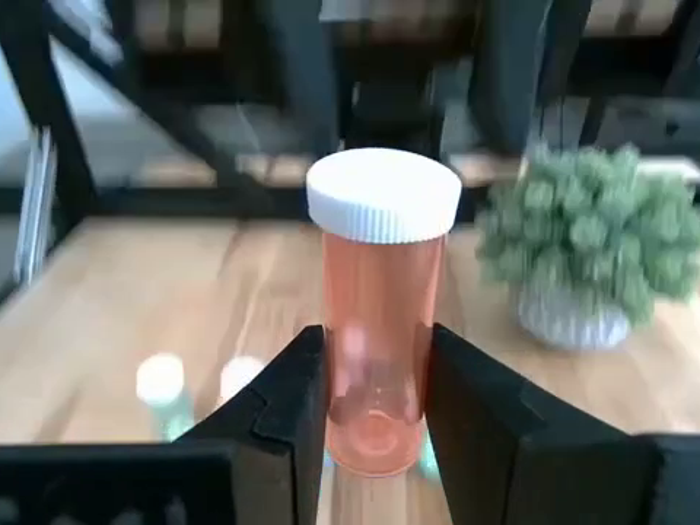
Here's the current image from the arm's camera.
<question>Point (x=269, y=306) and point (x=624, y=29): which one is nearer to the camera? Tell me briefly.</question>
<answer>Point (x=624, y=29), by the look of it.</answer>
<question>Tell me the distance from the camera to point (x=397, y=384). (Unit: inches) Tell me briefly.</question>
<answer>Depth: 3.6 inches.</answer>
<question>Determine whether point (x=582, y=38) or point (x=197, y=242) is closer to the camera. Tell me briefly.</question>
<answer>Point (x=582, y=38).</answer>
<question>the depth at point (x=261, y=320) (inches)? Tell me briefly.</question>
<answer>Approximately 15.8 inches.</answer>
